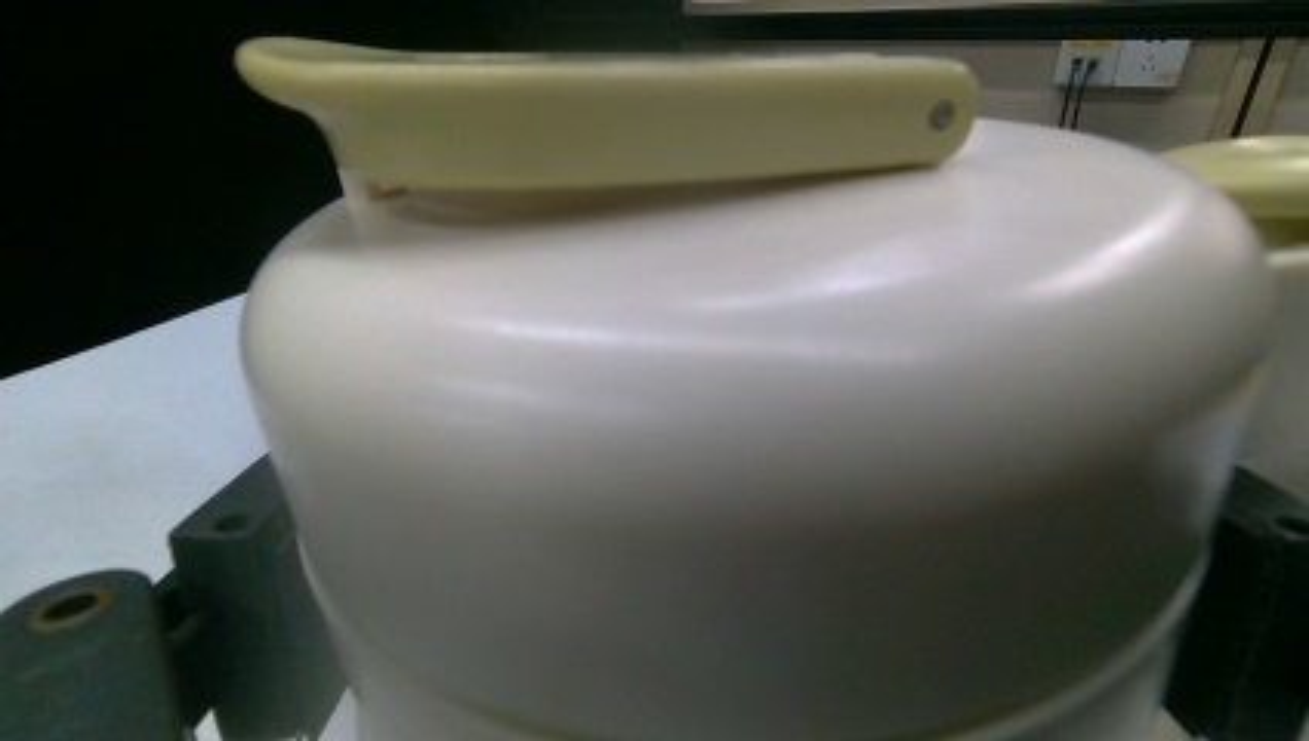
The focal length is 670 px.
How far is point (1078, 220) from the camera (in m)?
0.058
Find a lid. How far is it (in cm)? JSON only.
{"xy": [455, 121], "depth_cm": 5.8}
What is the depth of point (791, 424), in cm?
4.6
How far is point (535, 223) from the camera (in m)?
0.063
